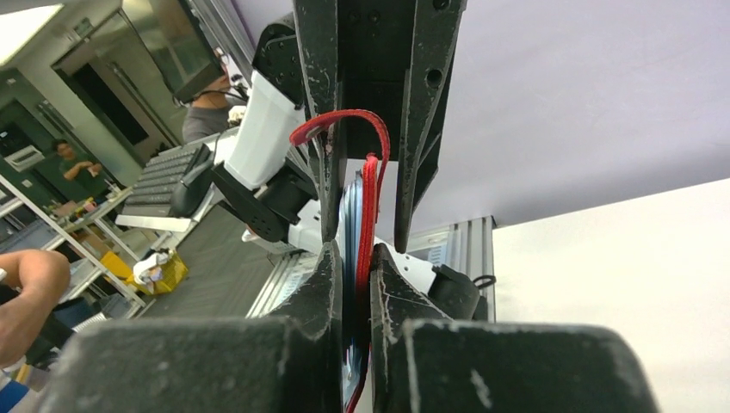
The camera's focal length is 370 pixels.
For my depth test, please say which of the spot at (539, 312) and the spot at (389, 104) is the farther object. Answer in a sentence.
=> The spot at (539, 312) sits farther back.
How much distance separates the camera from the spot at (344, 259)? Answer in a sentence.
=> It's about 118 mm away.
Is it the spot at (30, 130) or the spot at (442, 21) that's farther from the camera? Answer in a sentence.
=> I'd go with the spot at (30, 130).
